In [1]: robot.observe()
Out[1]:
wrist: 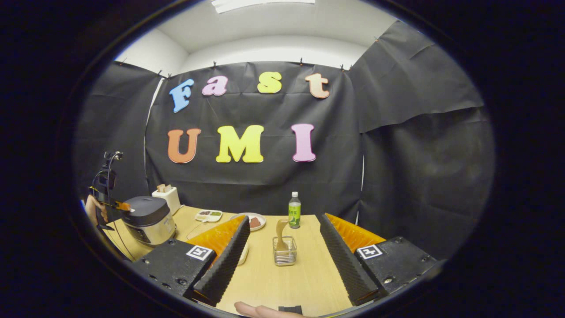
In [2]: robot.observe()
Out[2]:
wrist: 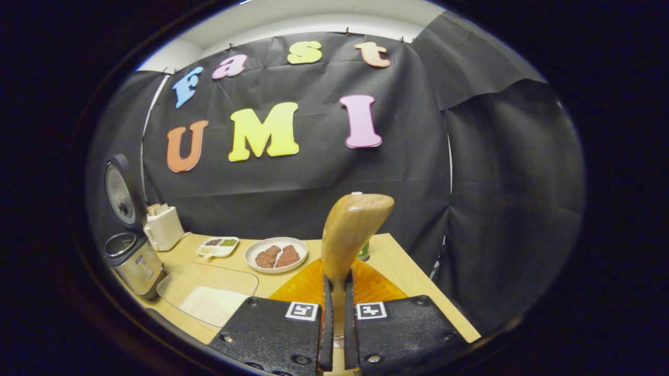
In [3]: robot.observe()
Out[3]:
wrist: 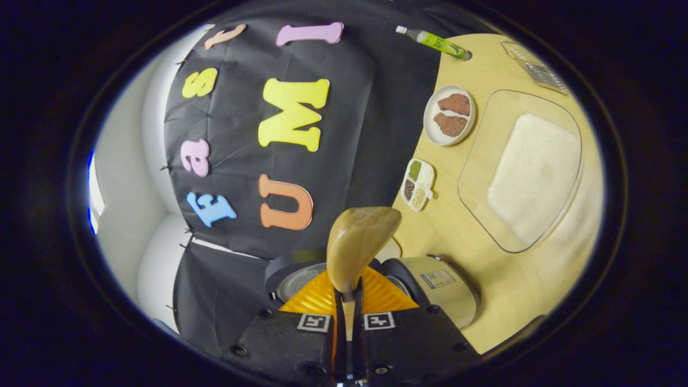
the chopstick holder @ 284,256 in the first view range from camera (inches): 14.6
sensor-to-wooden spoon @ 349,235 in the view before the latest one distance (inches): 3.5
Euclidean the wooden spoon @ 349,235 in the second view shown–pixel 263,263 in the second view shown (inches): 17.1
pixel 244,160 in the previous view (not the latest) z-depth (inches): 27.1
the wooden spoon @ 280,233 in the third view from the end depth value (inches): 15.0
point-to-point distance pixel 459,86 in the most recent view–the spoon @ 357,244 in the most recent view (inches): 19.5
